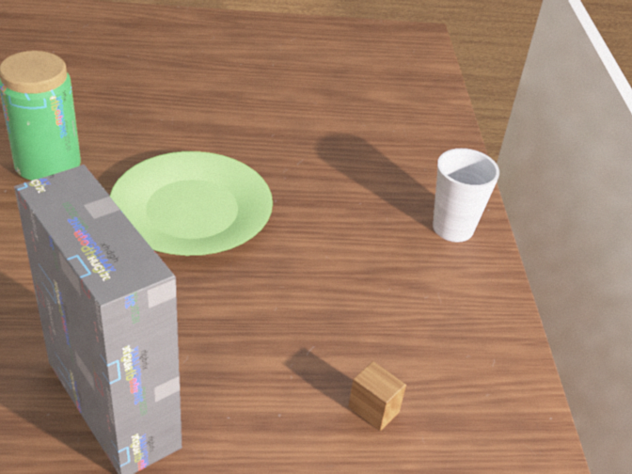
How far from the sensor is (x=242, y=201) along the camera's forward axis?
1088mm

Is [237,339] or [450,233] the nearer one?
[237,339]

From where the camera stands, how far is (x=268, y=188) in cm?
109.5

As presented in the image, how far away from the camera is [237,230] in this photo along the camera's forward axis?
104.1cm

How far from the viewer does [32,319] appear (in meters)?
0.926

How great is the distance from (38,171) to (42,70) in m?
0.132

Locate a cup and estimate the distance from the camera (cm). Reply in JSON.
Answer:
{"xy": [459, 197], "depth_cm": 101.9}

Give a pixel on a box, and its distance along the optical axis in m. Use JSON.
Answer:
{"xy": [104, 315], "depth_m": 0.643}

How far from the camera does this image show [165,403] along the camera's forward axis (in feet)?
2.497

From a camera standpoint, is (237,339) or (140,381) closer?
(140,381)

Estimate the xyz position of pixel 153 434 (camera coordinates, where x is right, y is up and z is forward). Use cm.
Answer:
(-14.7, -18.0, 77.9)

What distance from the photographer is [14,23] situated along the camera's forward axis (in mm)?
1375

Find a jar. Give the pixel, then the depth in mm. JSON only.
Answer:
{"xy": [39, 114], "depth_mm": 1018}

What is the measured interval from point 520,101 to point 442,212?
641 millimetres

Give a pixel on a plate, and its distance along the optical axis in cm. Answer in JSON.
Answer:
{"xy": [194, 202], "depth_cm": 108.3}

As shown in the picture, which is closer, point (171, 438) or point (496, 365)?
point (171, 438)

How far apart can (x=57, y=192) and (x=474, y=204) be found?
1.670 feet

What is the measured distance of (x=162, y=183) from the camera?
1.103 m

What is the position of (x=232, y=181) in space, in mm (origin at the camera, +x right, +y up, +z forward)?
(-108, 73, 1113)

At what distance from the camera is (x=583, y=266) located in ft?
4.213

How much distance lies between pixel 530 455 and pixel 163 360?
385mm
